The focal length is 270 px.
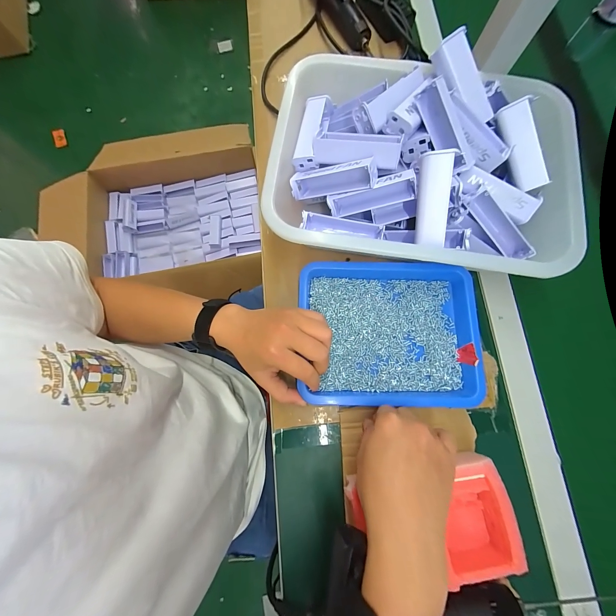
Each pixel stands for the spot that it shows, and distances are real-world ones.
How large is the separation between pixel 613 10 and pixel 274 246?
2.354ft

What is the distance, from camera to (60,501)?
0.543ft

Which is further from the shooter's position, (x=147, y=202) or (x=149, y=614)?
(x=147, y=202)

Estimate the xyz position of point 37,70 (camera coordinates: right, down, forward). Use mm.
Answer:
(-1585, -1394, 1566)

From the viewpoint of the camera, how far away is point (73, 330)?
26.2 centimetres

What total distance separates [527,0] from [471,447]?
0.48 metres

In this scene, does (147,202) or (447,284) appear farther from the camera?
(147,202)

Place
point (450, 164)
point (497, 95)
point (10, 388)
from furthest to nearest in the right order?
point (497, 95) > point (450, 164) > point (10, 388)

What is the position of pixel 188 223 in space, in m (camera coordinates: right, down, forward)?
(-0.385, -0.272, 0.863)

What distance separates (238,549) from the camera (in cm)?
44.9

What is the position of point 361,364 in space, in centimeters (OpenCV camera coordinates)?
(6.8, 7.1, 33.6)

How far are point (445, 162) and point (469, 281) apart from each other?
0.15 metres

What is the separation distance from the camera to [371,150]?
30.1cm

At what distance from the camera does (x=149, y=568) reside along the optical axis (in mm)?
202

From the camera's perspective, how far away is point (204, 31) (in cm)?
145.4

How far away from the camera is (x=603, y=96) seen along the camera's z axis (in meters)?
0.64

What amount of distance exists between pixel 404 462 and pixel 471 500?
0.14m

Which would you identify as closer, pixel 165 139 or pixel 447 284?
pixel 447 284

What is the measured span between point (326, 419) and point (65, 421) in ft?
0.80

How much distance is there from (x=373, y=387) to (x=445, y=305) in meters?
0.15

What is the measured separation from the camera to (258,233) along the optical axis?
0.81 metres

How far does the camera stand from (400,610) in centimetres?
17.0

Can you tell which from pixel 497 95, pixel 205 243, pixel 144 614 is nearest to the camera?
pixel 144 614
